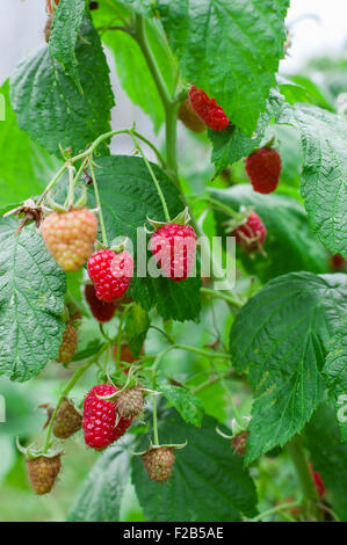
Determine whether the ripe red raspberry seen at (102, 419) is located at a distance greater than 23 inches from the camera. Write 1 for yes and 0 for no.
0
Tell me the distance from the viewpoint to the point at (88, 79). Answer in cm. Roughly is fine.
38 centimetres, roughly.
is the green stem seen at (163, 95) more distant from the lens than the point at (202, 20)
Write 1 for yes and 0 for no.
1
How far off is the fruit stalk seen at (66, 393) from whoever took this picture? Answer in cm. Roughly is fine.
Approximately 38 centimetres.
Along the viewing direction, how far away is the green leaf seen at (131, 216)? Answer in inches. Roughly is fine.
14 inches from the camera.
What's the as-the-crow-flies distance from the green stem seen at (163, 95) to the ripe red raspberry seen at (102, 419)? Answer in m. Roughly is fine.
It's about 0.14 metres.
